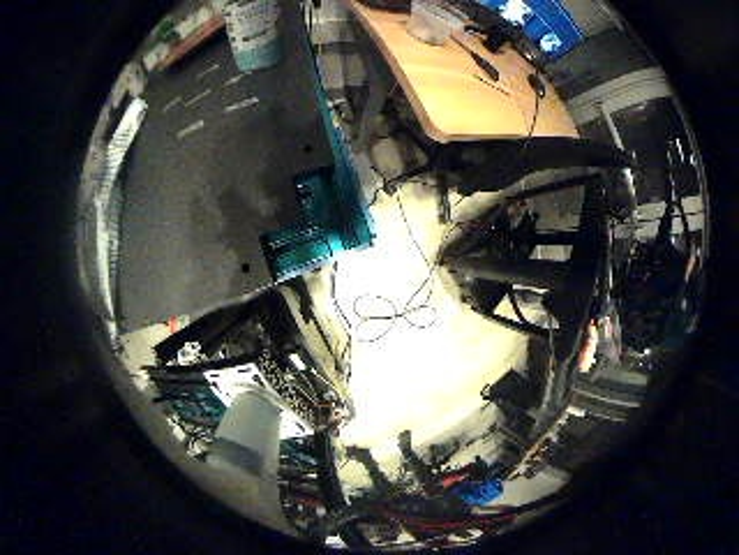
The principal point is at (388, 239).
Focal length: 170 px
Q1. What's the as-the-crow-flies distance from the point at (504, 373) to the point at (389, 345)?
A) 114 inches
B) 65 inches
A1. B

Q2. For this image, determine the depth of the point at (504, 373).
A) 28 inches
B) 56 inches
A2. B

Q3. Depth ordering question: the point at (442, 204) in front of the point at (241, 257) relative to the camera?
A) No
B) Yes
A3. A

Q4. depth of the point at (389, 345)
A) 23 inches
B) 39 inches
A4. B

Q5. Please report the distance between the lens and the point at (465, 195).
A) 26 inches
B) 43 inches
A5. A

